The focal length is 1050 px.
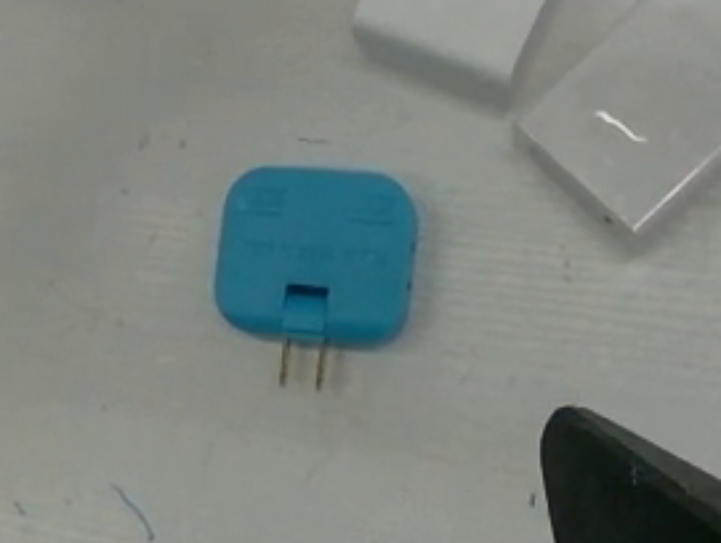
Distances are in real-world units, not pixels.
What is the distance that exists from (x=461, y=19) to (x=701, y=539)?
0.259 m

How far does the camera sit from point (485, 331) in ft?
1.154

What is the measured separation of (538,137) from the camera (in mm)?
330

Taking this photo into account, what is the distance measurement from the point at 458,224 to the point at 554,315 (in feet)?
0.143

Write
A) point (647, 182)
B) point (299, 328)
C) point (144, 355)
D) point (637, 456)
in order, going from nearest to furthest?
point (637, 456) < point (647, 182) < point (299, 328) < point (144, 355)

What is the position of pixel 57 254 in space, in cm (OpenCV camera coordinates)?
(-11.2, -0.6, 37.9)

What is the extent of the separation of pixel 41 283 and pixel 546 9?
200 mm

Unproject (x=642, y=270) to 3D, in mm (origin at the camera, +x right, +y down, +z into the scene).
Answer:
(90, 0, 348)

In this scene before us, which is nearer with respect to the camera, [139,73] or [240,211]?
[240,211]

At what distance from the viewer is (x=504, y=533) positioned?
1.119 ft

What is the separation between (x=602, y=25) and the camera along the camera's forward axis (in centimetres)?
36.2

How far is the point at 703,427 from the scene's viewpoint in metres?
0.337

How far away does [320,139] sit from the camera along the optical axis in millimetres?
371

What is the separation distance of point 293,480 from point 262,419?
0.024 m

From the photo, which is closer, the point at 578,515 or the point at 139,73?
the point at 578,515

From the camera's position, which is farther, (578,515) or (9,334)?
(9,334)

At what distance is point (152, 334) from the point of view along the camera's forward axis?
0.369 metres

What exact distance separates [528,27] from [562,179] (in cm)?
4.8

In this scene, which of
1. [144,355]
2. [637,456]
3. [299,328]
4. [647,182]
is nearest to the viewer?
[637,456]

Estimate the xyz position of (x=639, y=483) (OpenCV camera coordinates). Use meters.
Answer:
(0.030, 0.023, 0.116)

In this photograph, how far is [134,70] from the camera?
1.264 feet

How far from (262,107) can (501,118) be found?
84 mm

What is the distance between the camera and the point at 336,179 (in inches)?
13.79
